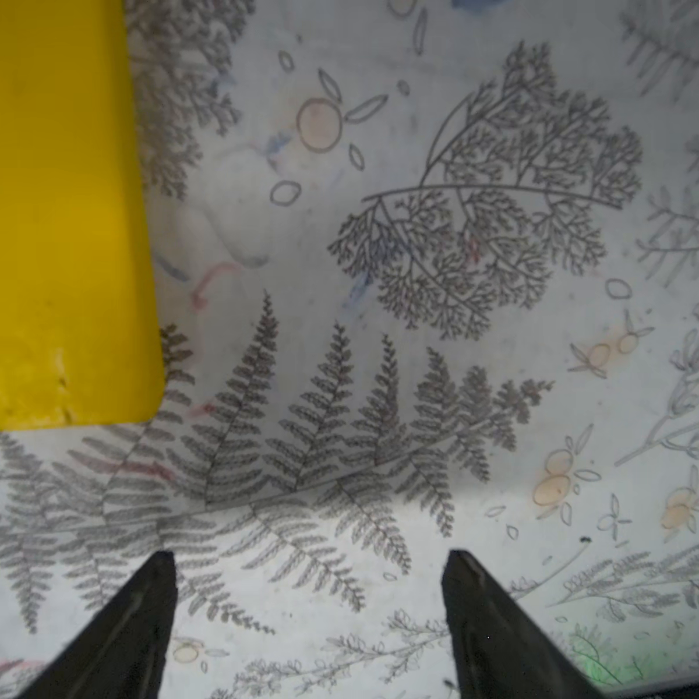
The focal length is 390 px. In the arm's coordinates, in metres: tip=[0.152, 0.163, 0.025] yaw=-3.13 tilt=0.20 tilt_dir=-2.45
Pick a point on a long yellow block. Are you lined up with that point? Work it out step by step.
Long yellow block: pixel (10, 74)
Going straight down, the gripper lands at: (303, 517)
Offset right in the picture ≈ -0.045 m
Offset up in the picture ≈ 0.096 m
Picture right, in the arm's axes = (cos(yaw), sin(yaw)) = (cos(-3.13), sin(-3.13)) = (-1.000, -0.012)
Picture up, in the arm's axes = (-sin(yaw), cos(yaw)) = (0.012, -1.000)
Move = offset right × picture right + offset up × picture up = -0.045 × (-1.000, -0.012) + 0.096 × (0.012, -1.000) = (0.046, -0.095) m
Target = tip + move = (0.152, 0.163) + (0.046, -0.095) = (0.198, 0.068) m
Distance to move = √(0.046² + (-0.095)²) = 0.106 m
Lined up (within 0.02 m)? 0.106 ≥ 0.02, so no
